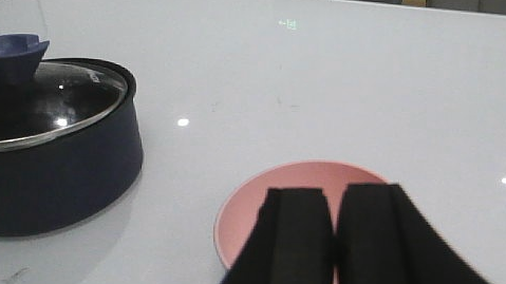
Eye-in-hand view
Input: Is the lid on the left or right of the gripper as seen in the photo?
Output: Aligning the TCP with the lid requires a shift to the left.
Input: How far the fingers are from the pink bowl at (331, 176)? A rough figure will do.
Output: The gap between the jaw tips and the pink bowl is about 294 mm.
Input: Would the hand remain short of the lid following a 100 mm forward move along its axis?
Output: Yep
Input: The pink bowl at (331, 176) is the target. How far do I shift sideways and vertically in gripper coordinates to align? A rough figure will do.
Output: The alignment correction needed for the pink bowl at (331, 176) in the gripper's frame is 2 mm to the right and 141 mm down.
